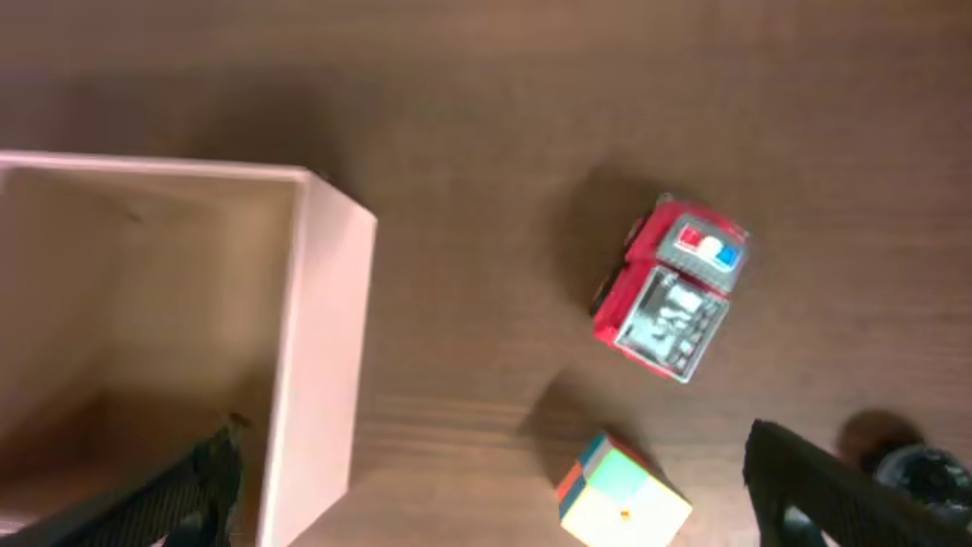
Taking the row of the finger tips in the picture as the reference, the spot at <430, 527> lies below it.
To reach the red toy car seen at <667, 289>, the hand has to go right.
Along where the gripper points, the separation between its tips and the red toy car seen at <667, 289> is 0.141 m.
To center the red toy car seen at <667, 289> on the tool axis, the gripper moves 0.088 m to the right and 0.035 m down.
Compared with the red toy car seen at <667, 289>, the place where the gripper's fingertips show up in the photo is lower.
